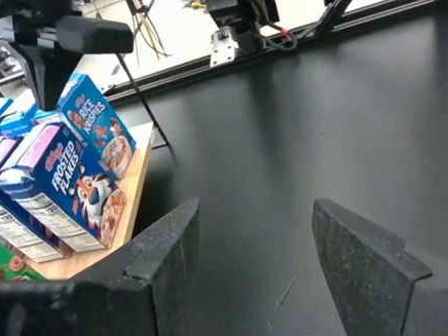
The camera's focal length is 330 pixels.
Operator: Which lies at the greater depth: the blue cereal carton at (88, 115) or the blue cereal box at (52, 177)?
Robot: The blue cereal carton
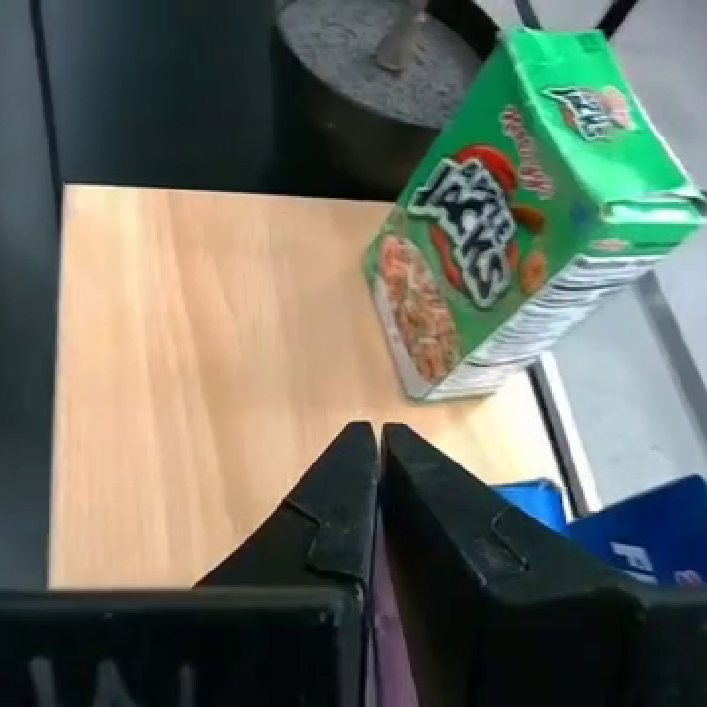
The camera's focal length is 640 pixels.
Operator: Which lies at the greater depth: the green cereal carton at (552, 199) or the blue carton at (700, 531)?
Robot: The green cereal carton
